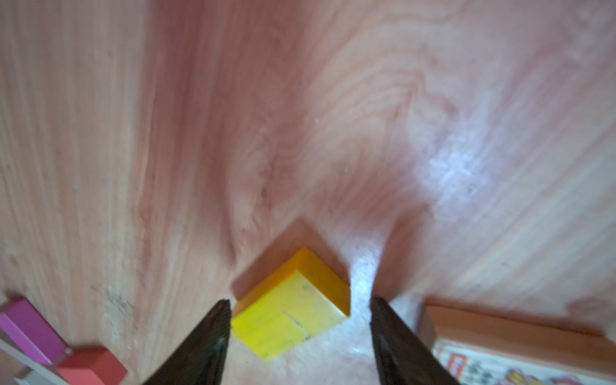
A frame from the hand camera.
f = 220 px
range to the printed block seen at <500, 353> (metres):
0.076
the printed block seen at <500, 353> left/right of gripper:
right
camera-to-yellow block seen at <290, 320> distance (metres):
0.094
